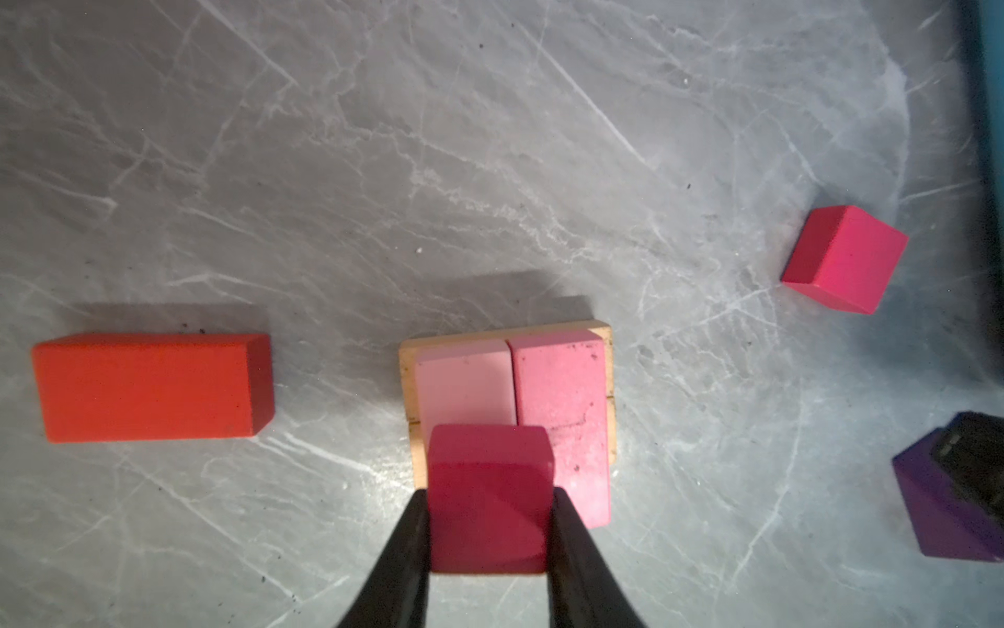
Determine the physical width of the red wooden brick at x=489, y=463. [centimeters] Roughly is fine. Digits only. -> 3
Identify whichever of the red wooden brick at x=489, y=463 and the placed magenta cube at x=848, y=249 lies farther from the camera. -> placed magenta cube
